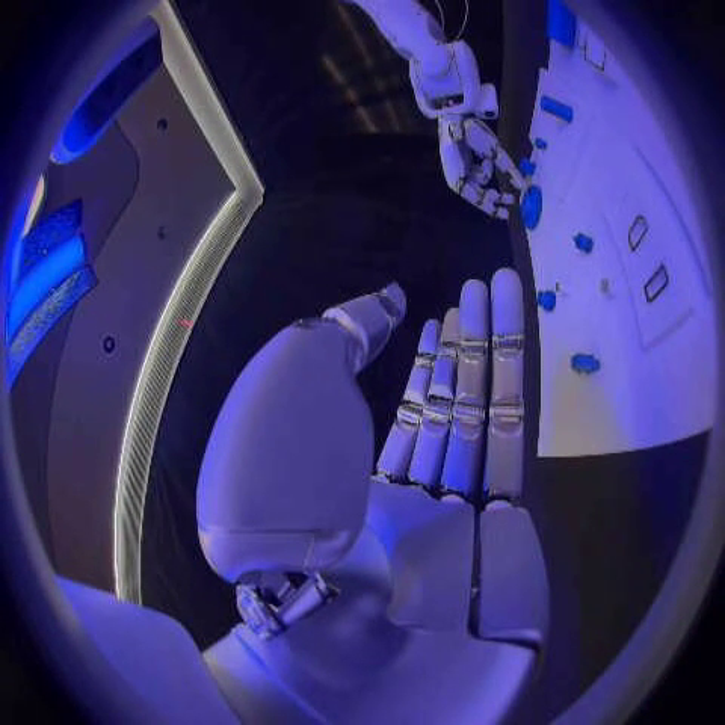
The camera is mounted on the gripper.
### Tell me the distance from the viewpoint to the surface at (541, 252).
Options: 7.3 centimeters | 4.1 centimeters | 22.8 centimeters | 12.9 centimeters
22.8 centimeters

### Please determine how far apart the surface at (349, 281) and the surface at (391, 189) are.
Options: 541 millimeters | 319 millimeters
541 millimeters

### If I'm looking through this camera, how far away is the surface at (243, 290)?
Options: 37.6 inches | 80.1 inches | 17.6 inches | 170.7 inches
37.6 inches

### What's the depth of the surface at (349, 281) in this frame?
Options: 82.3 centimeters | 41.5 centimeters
82.3 centimeters

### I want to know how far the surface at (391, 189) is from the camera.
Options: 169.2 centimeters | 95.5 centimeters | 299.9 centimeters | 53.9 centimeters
95.5 centimeters

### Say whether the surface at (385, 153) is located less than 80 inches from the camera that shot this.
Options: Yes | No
Yes

